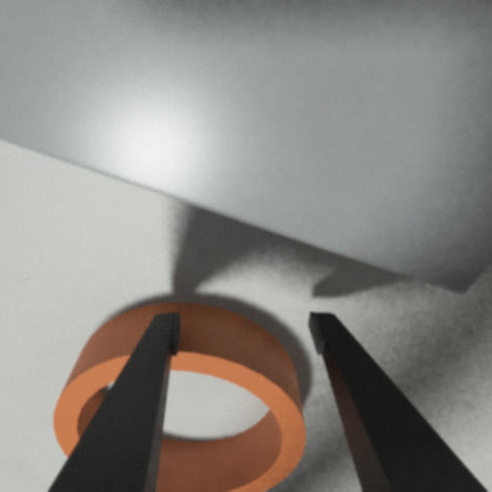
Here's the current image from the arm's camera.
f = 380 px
Q1. Is the roll of tape @ (x=207, y=353) inside 2 inches of the manipulator's finger tips? Reply YES or NO.
A1. YES

Q2. Determine the lateral and vertical displacement of the end effector required to align it with point (x=474, y=446) in the gripper frame. A rough figure will do.
A2. 4 inches to the right and 3 inches down

Q3. Would you say point (x=137, y=250) is left or right of the gripper?
A3. left

